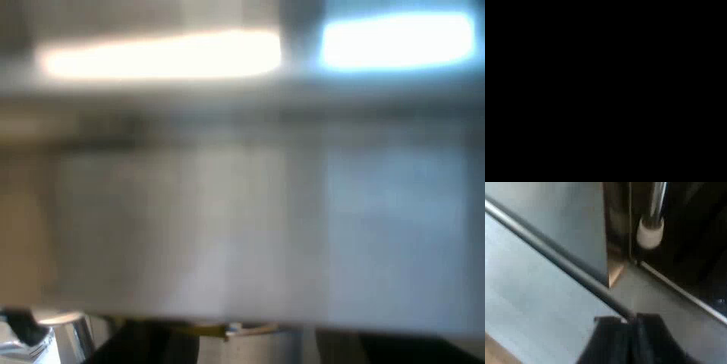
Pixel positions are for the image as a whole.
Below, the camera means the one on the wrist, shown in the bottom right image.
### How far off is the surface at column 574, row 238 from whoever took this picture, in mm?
The z-distance from the camera to the surface at column 574, row 238 is 251 millimeters.

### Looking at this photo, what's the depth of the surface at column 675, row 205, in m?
Looking through the camera, the surface at column 675, row 205 is about 0.281 meters away.

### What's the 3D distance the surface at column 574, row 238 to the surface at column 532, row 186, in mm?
The real-world distance between the surface at column 574, row 238 and the surface at column 532, row 186 is approximately 33 millimeters.

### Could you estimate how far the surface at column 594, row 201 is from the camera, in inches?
The surface at column 594, row 201 lies at roughly 8.2 inches from the camera.

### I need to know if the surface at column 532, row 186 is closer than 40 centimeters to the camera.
yes

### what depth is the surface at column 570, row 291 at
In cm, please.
The range from the camera to the surface at column 570, row 291 is 26.9 centimeters.

